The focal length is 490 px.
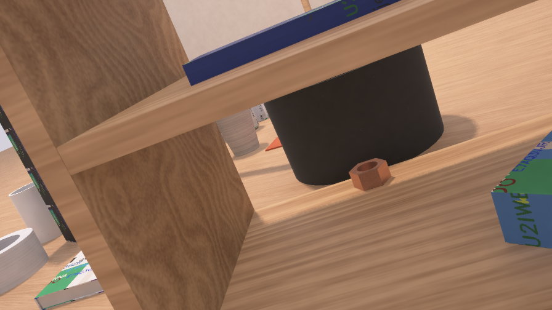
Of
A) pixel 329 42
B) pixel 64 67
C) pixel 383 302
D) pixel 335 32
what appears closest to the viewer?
pixel 329 42

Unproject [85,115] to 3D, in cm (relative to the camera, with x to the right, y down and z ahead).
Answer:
(-10.6, -2.2, 27.3)

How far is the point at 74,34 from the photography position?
29.0cm

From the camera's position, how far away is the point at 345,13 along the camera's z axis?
11.01 inches

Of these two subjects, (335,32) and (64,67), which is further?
(64,67)

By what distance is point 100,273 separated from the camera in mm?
257

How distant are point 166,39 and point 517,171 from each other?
306 millimetres

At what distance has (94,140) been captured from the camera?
0.235 meters

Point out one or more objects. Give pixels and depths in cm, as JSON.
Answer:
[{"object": "cup", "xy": [239, 133], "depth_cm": 82.5}, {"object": "pot", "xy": [358, 119], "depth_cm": 50.9}, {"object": "nut", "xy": [371, 175], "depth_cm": 45.1}]

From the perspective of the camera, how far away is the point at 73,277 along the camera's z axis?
541 millimetres

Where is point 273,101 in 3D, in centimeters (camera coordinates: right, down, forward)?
(-0.3, -6.1, 54.9)

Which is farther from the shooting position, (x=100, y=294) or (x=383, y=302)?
(x=100, y=294)

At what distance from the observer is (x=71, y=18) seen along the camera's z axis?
29.2 cm

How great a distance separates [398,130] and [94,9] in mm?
325

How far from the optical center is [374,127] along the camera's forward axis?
0.512 m

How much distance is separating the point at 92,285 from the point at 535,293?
426mm

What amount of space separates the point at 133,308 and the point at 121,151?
3.50 inches

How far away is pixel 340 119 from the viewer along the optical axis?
511mm
